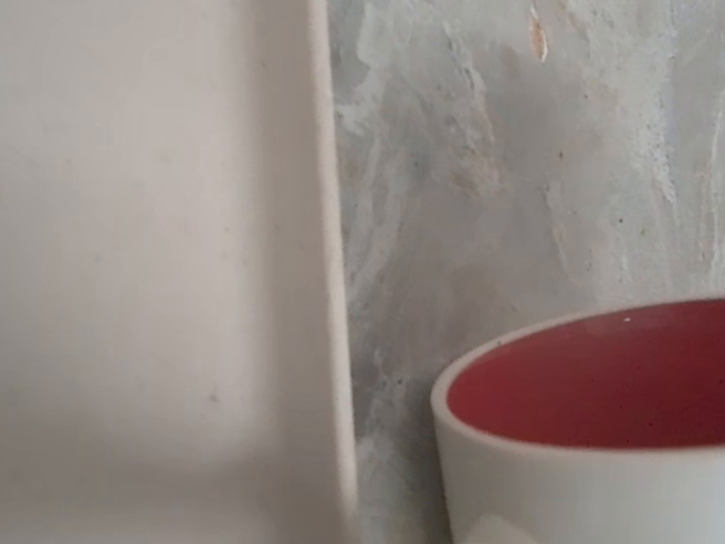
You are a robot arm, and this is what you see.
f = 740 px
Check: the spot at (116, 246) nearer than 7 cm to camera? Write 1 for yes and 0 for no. 0
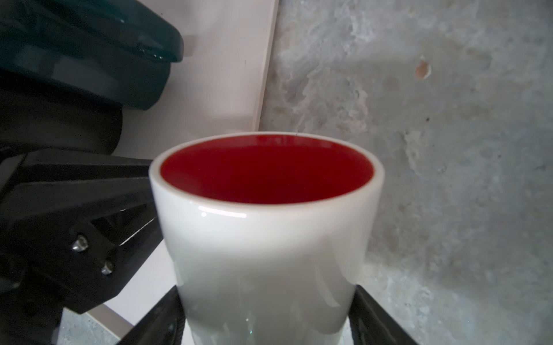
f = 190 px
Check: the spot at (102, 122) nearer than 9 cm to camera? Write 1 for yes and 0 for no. 0
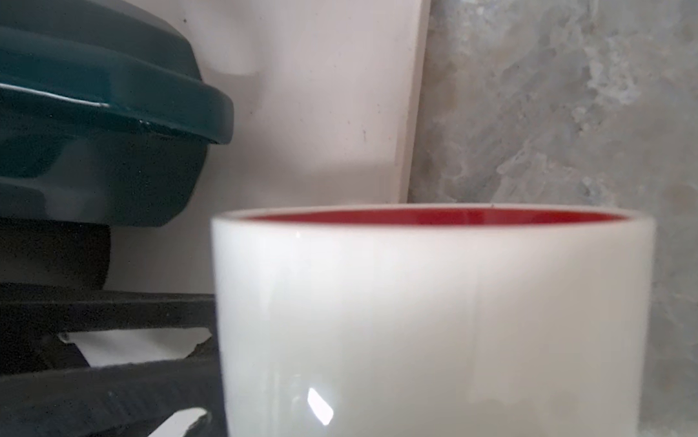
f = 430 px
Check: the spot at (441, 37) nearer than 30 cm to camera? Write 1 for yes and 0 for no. 1
